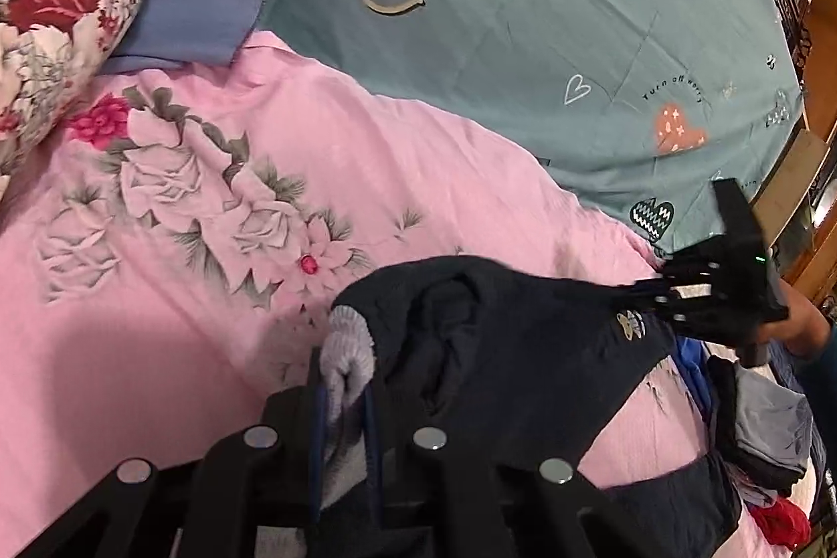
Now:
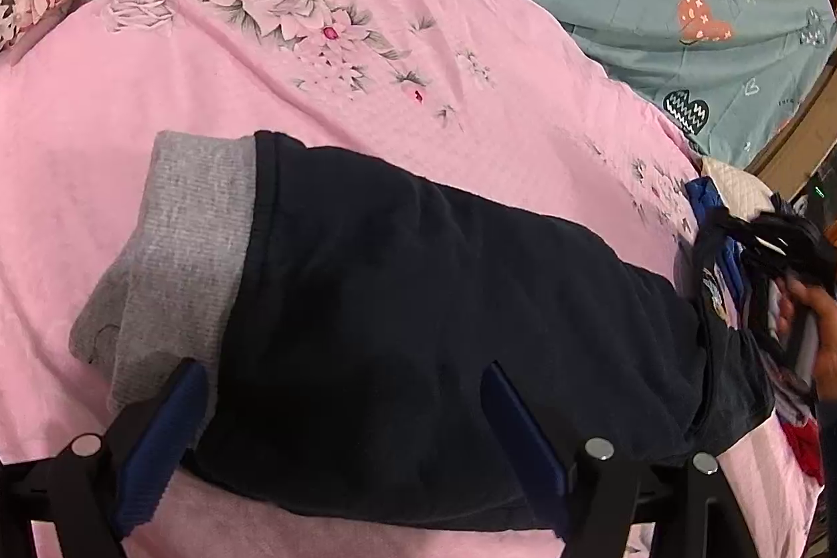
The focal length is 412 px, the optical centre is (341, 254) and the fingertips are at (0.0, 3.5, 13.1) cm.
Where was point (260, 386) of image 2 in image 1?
out of view
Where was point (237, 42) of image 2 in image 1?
[200, 306]
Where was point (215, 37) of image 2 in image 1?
[172, 303]
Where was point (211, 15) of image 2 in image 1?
[165, 254]
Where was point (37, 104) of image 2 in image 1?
out of view
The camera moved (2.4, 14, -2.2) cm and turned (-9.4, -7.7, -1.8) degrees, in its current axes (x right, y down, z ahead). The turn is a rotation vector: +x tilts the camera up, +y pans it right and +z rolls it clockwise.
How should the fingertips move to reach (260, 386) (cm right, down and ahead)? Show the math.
Match in image 1: out of view, so can't triangulate
Depth ≈ 10.9 cm
Right of the camera ≈ -2.2 cm
Down from the camera ≈ 3.7 cm
Offset = (right, down, depth) − fingertips = (-2.2, 3.7, 10.9) − (0.0, 3.5, 13.1) = (-2.2, 0.2, -2.2) cm
Between the fingers? maybe
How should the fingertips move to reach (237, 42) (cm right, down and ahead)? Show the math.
Match in image 1: (200, 306)
Lens distortion: too large to triangulate
Depth ≈ 25.3 cm
Right of the camera ≈ -7.2 cm
Down from the camera ≈ -14.7 cm
Offset = (right, down, depth) − fingertips = (-7.2, -14.7, 25.3) − (0.0, 3.5, 13.1) = (-7.2, -18.2, 12.2) cm
Between the fingers? no
